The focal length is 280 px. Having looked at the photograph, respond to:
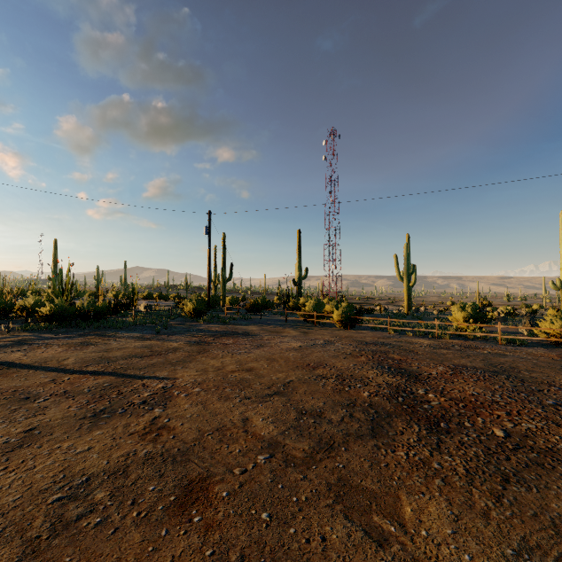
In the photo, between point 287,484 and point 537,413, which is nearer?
point 287,484

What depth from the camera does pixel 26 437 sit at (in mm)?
3945

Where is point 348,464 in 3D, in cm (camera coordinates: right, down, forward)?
(80, 218, 333)

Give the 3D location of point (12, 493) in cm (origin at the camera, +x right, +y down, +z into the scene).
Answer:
(-269, 214, 283)

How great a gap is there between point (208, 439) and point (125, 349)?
765cm

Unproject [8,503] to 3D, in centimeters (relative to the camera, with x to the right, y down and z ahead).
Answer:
(-261, 214, 271)

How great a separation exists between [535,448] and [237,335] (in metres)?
11.7

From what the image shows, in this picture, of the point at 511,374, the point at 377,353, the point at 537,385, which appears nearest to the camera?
the point at 537,385

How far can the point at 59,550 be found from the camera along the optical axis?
225 centimetres

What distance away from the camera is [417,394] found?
5615 millimetres

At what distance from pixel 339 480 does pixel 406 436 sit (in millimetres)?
1436

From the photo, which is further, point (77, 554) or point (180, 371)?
point (180, 371)

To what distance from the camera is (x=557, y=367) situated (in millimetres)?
7962

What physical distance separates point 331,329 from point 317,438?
1415cm

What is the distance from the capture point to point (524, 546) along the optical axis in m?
2.28

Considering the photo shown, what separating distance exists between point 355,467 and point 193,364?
5.80m

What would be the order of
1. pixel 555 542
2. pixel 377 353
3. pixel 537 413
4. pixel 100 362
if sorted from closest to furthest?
pixel 555 542 < pixel 537 413 < pixel 100 362 < pixel 377 353

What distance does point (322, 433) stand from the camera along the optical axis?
4032 mm

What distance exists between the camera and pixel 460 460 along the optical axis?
3365mm

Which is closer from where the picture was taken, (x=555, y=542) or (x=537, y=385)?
(x=555, y=542)

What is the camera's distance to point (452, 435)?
4.05 metres

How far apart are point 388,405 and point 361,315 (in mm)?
23890

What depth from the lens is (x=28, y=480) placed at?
3022mm
